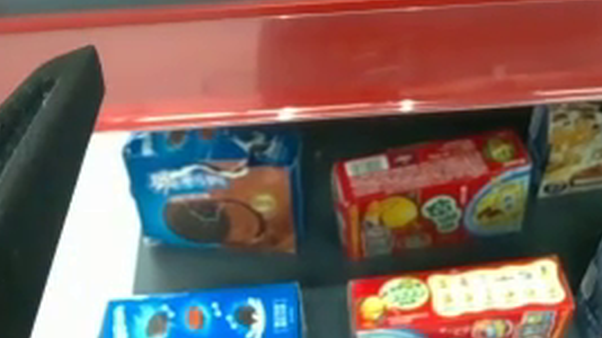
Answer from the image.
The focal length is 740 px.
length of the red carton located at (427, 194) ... 141 mm
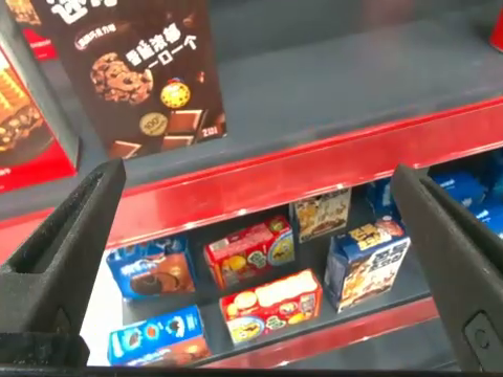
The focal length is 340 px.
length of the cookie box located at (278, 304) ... 135 mm
